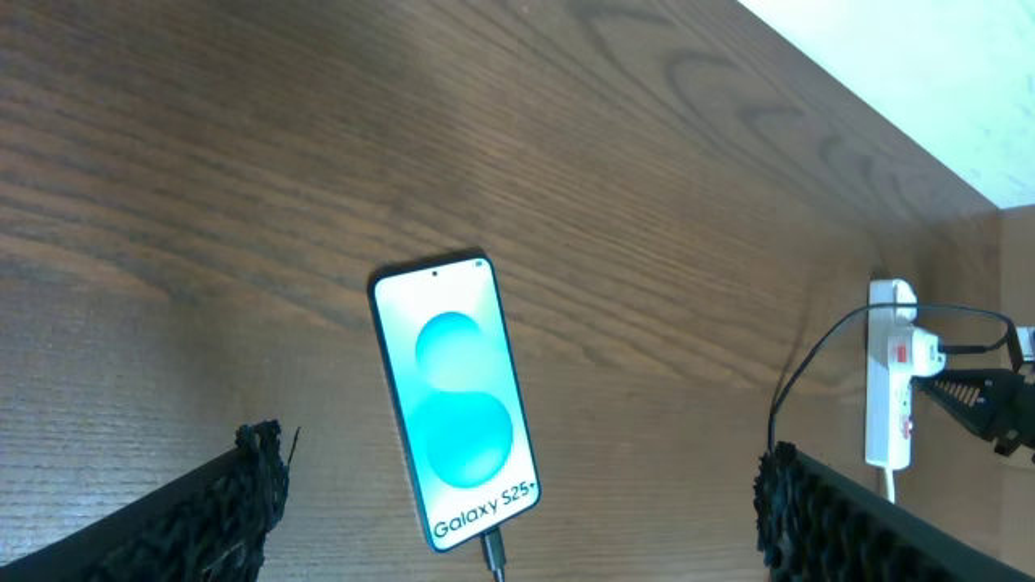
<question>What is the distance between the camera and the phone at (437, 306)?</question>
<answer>293 mm or so.</answer>
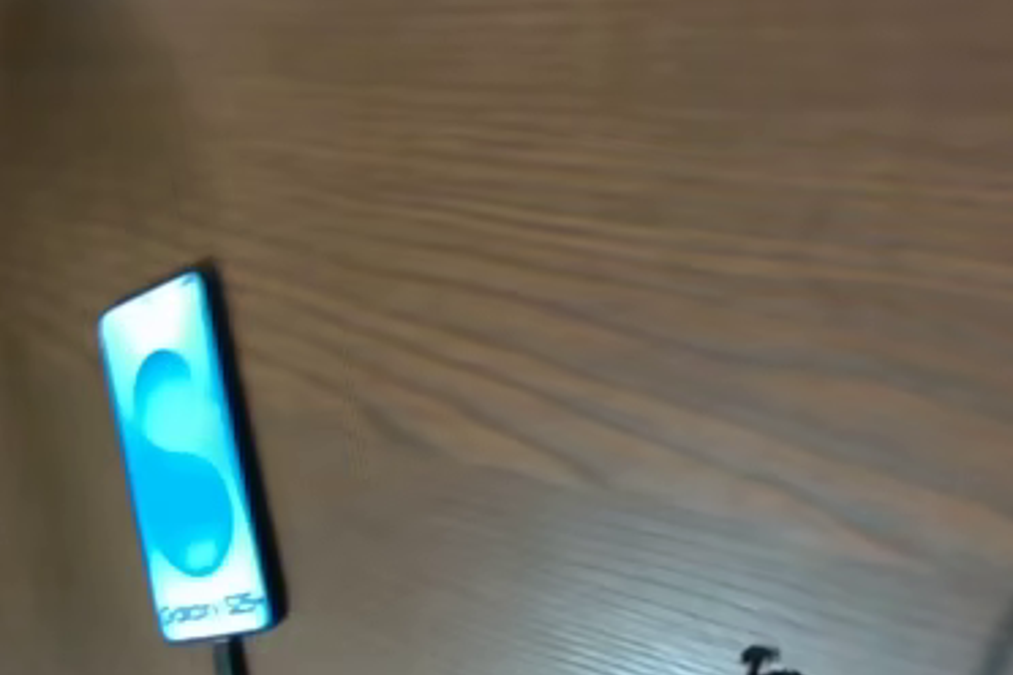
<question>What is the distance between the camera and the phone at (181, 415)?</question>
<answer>383 mm or so.</answer>
